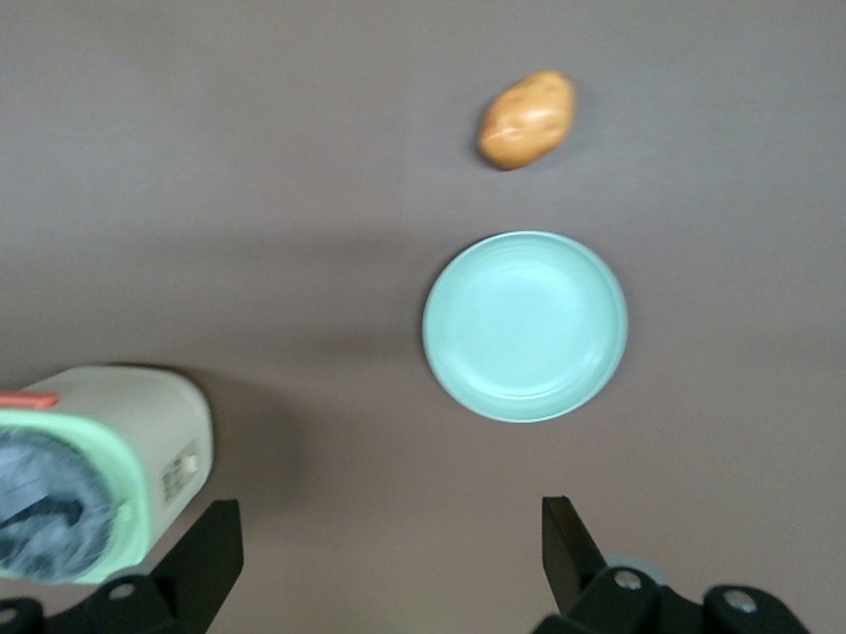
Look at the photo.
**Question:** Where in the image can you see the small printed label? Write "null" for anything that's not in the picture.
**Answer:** (179, 470)

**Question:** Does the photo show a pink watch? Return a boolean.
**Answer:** False

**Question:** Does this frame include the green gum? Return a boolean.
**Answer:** False

